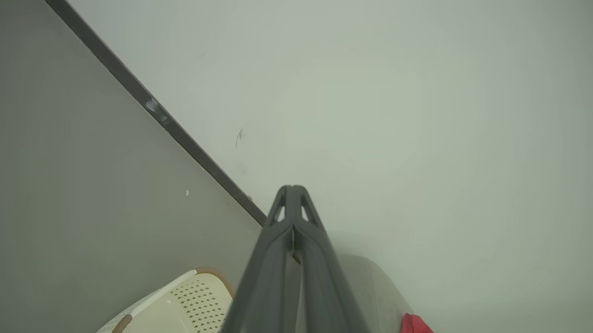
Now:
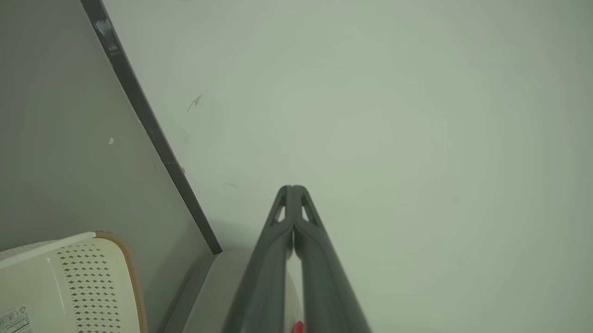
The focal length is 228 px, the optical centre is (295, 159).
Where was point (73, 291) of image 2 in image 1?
[194, 324]
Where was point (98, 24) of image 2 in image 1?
[147, 104]
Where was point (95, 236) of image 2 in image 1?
[196, 272]
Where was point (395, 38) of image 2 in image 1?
out of view
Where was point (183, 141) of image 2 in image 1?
[241, 173]
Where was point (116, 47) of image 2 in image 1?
[166, 117]
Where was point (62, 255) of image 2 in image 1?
[178, 296]
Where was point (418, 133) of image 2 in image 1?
[465, 80]
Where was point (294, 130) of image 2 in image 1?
[332, 127]
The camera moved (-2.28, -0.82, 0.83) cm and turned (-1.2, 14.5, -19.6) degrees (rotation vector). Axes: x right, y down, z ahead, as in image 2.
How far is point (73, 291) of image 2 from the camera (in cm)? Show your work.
In image 1: (194, 324)
Lens distortion: too large to triangulate
Depth ≈ 36.1 cm
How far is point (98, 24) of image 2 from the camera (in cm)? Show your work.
In image 1: (147, 104)
Lens distortion: too large to triangulate
Depth ≈ 46.6 cm
